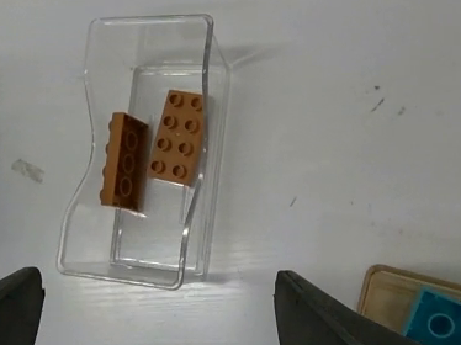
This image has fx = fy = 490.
Input: A guess about which side of the small pale scrap located at <25, 168> the orange-brown lego located at <181, 127> is on turned out correct. Which side was guessed, right or left?
Output: Right
Input: To drag a cursor across this photo from the orange-brown lego located at <181, 127> to the small pale scrap located at <25, 168>, which way would you move the mouse, right or left?
Output: Left
